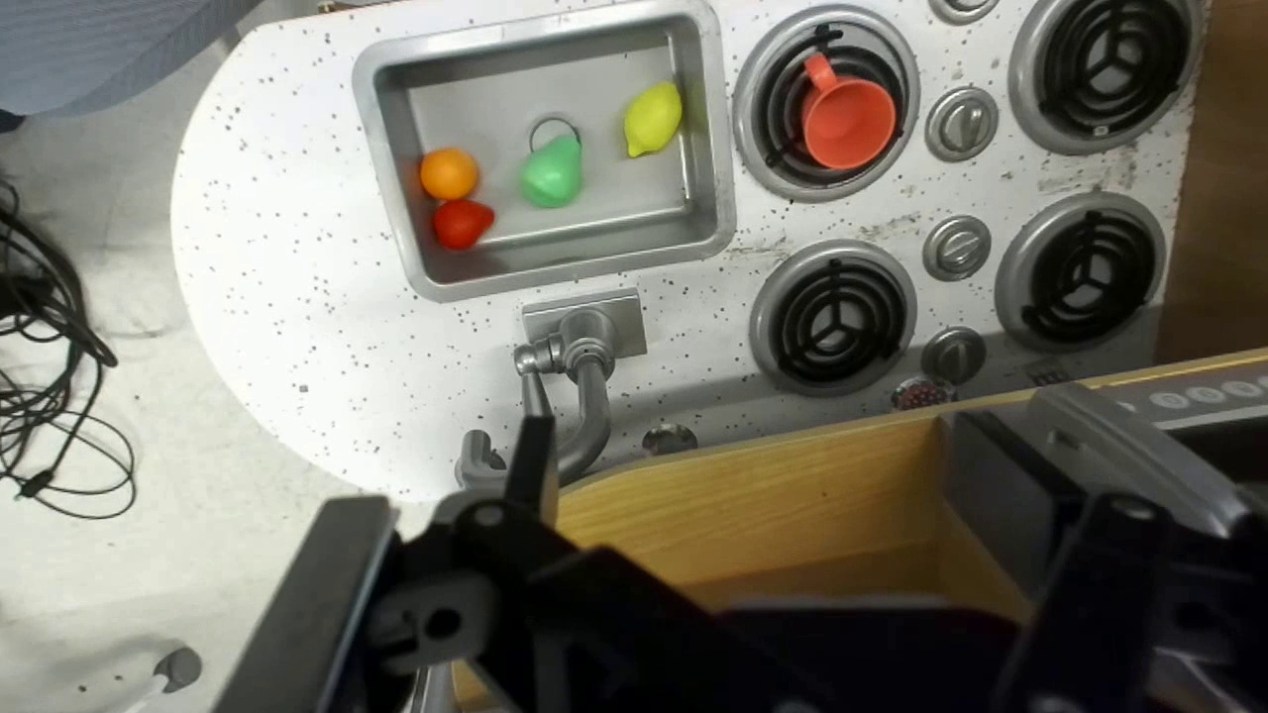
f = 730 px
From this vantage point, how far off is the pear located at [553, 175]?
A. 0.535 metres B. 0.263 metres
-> A. 0.535 metres
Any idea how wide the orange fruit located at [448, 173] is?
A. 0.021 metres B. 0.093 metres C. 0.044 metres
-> C. 0.044 metres
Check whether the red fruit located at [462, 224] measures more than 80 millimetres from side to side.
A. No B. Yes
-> A. No
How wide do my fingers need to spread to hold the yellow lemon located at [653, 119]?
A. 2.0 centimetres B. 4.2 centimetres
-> B. 4.2 centimetres
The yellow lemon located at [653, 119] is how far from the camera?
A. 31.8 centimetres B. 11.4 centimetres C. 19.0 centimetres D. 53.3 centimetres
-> D. 53.3 centimetres
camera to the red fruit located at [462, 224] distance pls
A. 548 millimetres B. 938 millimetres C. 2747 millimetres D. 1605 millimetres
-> A. 548 millimetres
